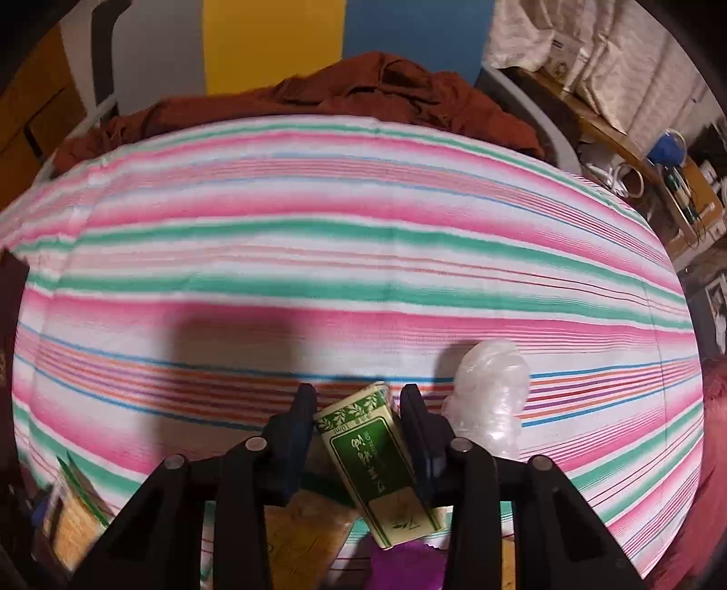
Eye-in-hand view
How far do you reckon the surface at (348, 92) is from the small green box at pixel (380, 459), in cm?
41.5 centimetres
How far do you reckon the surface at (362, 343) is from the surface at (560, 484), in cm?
12.0 centimetres
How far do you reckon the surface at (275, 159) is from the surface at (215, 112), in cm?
14.7 centimetres
